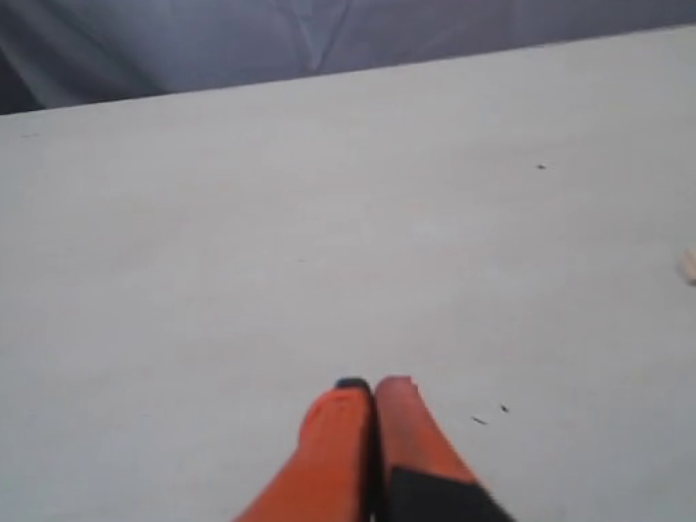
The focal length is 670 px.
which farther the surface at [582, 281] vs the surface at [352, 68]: The surface at [352, 68]
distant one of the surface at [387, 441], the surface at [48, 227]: The surface at [48, 227]
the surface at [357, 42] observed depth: 32 inches
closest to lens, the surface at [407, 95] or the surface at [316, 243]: The surface at [316, 243]
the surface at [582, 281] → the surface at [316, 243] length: 7 inches
